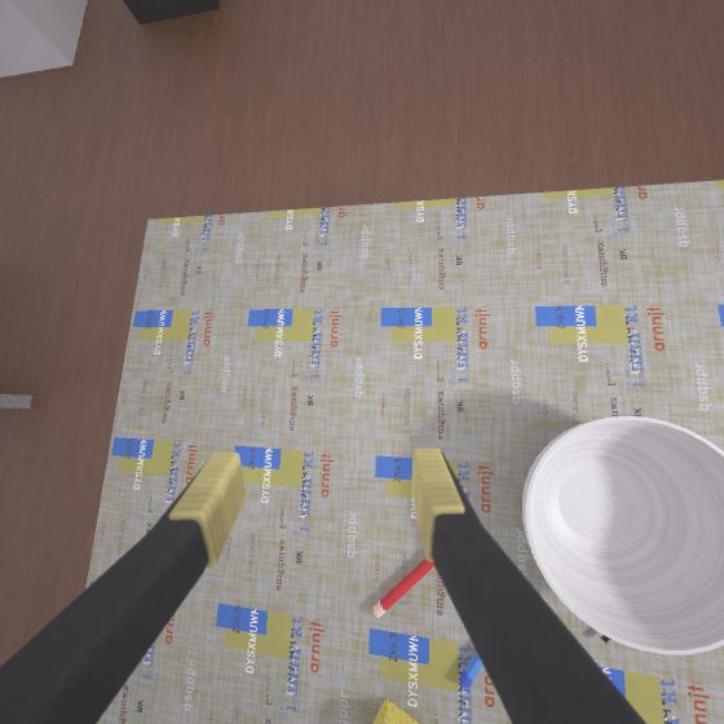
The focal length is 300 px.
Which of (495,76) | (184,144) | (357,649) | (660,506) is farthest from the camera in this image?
(184,144)

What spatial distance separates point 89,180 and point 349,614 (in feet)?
6.625

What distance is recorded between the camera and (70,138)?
4.837 ft

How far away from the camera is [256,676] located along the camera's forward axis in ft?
1.058

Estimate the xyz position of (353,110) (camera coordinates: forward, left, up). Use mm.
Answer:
(1235, 35, 1040)

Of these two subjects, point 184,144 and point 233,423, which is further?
point 184,144

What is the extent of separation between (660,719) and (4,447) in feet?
6.597

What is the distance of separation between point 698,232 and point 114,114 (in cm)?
220.7

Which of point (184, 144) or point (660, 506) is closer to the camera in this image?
point (660, 506)

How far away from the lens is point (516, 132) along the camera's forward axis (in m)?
1.105

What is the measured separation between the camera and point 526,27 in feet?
3.831

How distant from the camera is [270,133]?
1284 millimetres

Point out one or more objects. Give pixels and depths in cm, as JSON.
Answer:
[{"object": "bowl", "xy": [632, 532], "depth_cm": 28.6}, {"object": "pen", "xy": [402, 587], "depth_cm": 30.4}]

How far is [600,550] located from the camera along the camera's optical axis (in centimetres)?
28.7

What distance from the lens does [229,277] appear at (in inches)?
16.05

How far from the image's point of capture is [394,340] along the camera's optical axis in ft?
1.172

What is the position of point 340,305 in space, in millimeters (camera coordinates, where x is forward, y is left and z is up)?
(375, 27, 71)

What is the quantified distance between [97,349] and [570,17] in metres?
2.293
